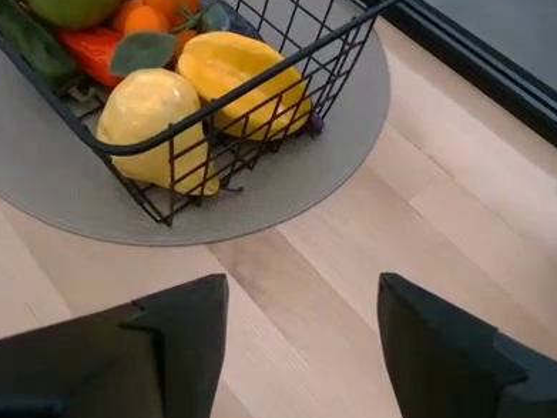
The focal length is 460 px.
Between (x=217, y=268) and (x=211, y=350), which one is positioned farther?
(x=217, y=268)

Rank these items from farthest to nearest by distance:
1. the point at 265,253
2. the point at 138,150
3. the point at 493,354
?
the point at 265,253, the point at 138,150, the point at 493,354

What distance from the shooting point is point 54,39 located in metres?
0.340

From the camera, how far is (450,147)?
14.70 inches

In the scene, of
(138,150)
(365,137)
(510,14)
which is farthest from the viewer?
(510,14)

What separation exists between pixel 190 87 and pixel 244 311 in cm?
14.6

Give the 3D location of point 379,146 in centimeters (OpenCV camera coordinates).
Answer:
(7.9, -4.9, 36.6)

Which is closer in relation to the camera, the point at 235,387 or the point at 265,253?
the point at 235,387

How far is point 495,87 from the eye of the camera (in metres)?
0.402

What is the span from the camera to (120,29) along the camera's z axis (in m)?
0.344

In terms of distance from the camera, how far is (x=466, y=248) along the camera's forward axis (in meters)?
0.327

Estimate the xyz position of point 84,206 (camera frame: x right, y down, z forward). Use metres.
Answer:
(-0.133, -0.002, 0.312)

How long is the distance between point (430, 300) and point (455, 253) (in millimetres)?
252

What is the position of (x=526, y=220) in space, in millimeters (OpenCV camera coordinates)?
(183, 9, 346)

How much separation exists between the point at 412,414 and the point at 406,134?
1.028 ft

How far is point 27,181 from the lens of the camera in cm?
31.5

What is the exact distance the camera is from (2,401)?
0.035m

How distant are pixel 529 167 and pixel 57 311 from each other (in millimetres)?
360

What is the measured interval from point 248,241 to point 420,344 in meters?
0.235

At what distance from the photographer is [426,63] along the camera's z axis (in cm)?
42.1

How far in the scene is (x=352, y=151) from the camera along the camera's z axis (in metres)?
0.359

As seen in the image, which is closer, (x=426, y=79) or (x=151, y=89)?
(x=151, y=89)

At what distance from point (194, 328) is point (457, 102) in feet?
1.255
